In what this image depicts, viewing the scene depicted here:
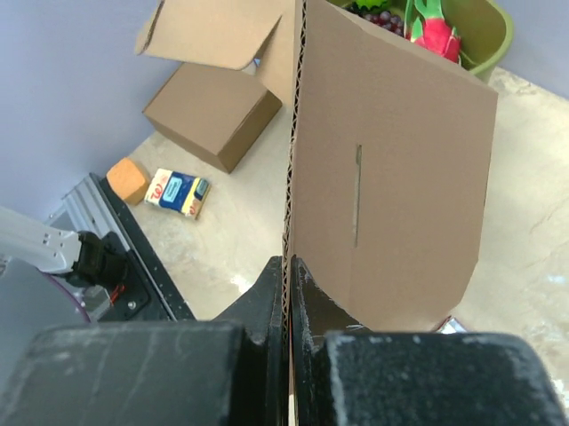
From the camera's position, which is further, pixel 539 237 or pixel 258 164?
pixel 258 164

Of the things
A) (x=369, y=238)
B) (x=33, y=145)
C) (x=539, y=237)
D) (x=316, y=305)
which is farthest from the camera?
(x=33, y=145)

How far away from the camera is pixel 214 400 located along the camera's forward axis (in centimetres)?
3.0

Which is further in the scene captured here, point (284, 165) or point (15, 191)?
point (15, 191)

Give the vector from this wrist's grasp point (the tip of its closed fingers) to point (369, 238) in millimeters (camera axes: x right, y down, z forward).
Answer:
(46, -6, 52)

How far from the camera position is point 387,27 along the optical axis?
601mm

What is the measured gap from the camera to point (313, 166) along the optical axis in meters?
0.156

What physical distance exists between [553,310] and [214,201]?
58.0 cm

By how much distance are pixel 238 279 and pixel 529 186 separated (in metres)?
0.491

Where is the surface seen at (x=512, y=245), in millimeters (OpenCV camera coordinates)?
(322, 39, 504)

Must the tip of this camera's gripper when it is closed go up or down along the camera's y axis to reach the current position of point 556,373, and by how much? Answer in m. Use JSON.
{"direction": "down", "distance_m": 0.177}

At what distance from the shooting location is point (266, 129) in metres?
0.728

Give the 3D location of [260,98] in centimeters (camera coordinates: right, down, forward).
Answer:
(-6.0, -23.5, 67.9)

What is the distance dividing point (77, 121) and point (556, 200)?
2.942 feet

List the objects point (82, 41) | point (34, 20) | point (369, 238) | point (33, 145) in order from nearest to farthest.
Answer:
point (369, 238) < point (34, 20) < point (82, 41) < point (33, 145)

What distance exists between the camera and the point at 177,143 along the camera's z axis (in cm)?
78.7

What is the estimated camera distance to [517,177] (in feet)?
1.757

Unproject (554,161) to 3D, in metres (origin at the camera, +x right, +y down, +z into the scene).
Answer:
(0.401, -0.088, 0.528)

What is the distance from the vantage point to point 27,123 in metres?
0.685

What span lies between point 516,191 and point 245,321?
577mm

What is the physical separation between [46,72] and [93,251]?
0.355m

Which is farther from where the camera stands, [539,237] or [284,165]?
[284,165]

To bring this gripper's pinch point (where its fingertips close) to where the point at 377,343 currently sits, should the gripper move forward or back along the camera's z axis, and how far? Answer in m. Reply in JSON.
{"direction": "back", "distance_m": 0.117}

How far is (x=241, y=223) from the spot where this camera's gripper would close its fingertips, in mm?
523

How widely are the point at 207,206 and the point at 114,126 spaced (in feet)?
1.046

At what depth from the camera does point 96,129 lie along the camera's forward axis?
77.9 cm

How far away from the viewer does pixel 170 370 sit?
3.1 centimetres
